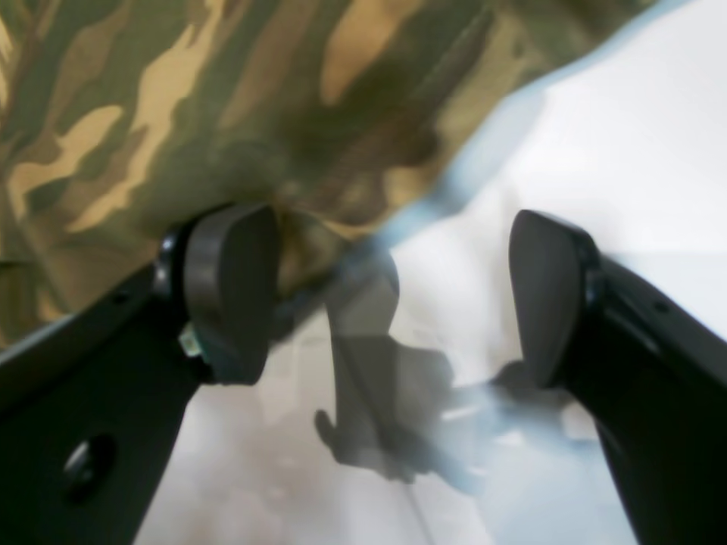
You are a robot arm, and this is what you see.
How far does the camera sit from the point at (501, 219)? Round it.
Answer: 5 inches
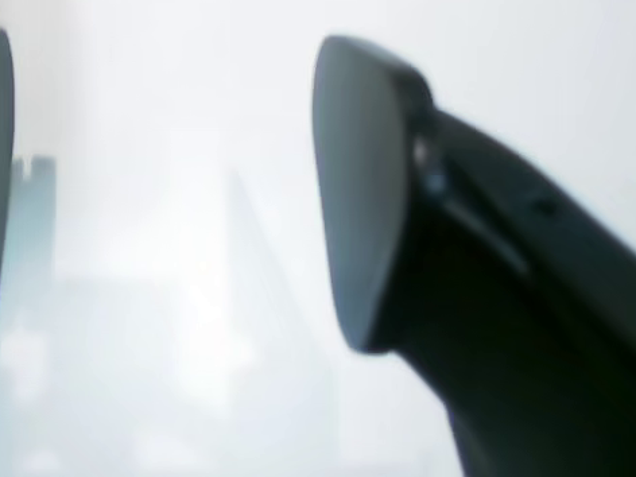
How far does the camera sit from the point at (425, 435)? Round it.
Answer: 10 inches
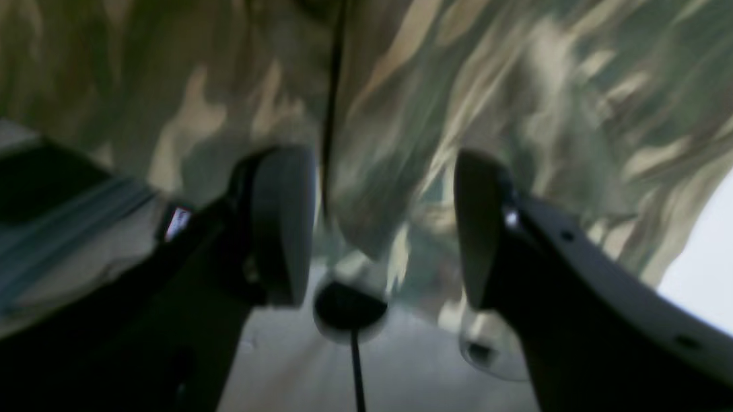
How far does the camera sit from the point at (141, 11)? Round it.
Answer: 6 inches
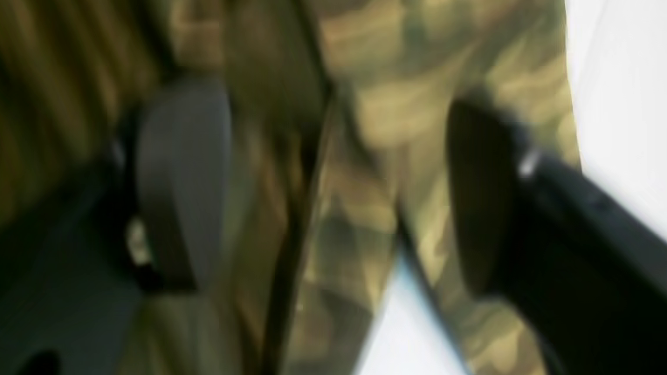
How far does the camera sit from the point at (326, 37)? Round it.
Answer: 8 inches
